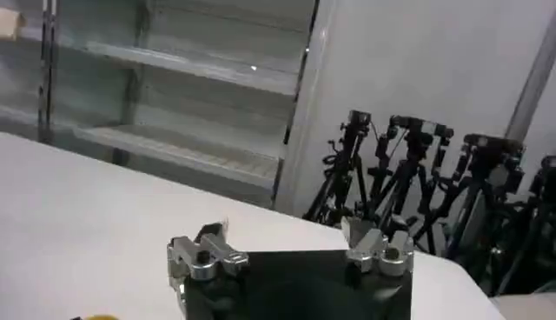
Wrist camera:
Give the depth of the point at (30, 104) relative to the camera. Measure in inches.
53.4in
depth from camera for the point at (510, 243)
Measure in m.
1.076m
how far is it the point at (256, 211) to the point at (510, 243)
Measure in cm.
104.3cm
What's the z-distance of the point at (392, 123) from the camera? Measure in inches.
44.7in
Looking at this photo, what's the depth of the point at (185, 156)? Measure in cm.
117.1cm
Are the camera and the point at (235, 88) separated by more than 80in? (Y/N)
N
